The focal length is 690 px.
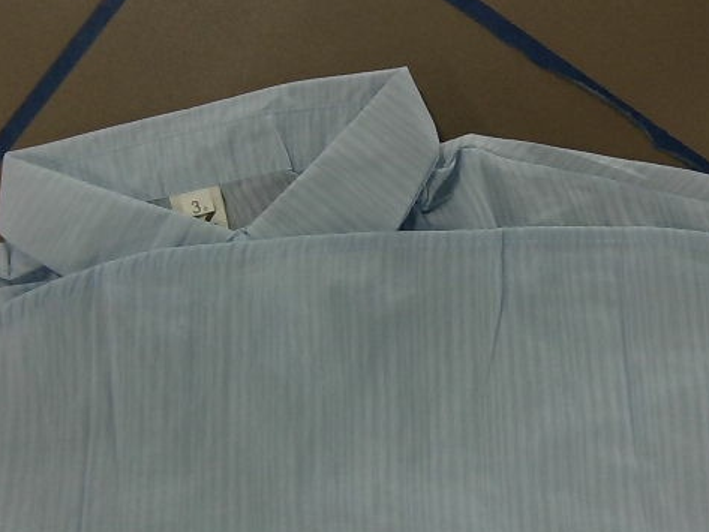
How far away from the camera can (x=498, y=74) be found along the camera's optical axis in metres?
0.32

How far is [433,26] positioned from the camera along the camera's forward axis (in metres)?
0.33

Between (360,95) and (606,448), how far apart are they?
19.8 centimetres

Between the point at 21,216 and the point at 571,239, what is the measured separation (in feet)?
0.86

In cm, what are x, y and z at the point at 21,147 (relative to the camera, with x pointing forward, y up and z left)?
(35.1, 5.9, 16.4)

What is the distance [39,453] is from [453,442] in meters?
0.20

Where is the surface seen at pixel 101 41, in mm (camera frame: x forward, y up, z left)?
(348, 112, 126)

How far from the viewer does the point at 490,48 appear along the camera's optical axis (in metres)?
0.32

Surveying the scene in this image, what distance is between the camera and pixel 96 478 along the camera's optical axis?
33.7 centimetres

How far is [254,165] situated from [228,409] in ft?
0.38

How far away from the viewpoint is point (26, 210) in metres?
0.35

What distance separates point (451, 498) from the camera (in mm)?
314

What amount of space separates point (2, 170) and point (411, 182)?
200mm

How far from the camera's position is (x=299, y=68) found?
336mm

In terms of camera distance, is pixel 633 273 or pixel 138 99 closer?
pixel 633 273

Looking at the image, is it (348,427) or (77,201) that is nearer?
(348,427)

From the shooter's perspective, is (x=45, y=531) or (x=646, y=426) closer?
(x=646, y=426)

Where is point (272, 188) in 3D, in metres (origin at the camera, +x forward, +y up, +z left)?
(0.331, 0.037, 0.039)

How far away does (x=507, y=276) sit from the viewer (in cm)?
31.4

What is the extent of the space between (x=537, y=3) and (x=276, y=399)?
0.22 metres

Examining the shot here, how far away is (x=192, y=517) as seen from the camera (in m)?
0.33
